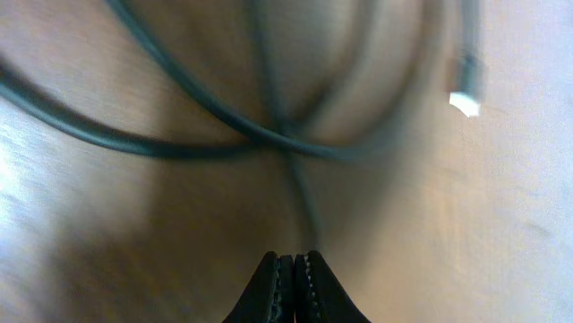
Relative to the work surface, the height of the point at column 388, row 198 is zero inches.
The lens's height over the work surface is four inches.
